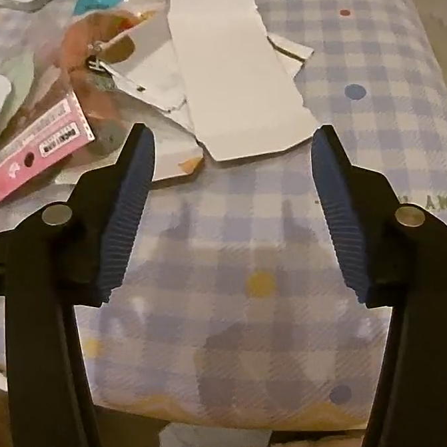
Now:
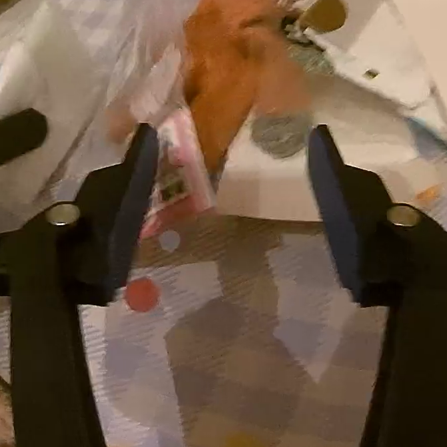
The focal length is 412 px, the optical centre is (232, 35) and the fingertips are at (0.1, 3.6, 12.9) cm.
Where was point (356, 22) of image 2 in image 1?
[138, 56]
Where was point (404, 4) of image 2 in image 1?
[180, 42]
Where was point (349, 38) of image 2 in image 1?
[129, 67]
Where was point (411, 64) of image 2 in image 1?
[173, 83]
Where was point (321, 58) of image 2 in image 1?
[109, 81]
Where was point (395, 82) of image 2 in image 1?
[156, 95]
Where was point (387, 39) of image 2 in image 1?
[159, 67]
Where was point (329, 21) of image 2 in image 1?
[117, 56]
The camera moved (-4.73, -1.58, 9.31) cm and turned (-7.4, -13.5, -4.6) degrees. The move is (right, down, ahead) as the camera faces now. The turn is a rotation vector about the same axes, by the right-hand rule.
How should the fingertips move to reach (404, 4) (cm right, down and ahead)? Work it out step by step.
In image 1: (180, 42)
Lens distortion: too large to triangulate
Depth ~ 20.5 cm
Right of the camera ~ 9.1 cm
Down from the camera ~ -1.7 cm
Offset = (right, down, depth) - fingertips = (9.1, -1.7, 20.5) - (0.1, 3.6, 12.9) = (9.0, -5.3, 7.6) cm
Would the fingertips close on that exact spot? no
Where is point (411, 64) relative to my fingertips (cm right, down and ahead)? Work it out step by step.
In image 1: (173, 83)
Lens distortion: too large to triangulate
Depth ~ 17.9 cm
Right of the camera ~ 8.4 cm
Down from the camera ~ 1.3 cm
Offset = (right, down, depth) - fingertips = (8.4, 1.3, 17.9) - (0.1, 3.6, 12.9) = (8.3, -2.3, 5.0) cm
Would the fingertips close on that exact spot? no
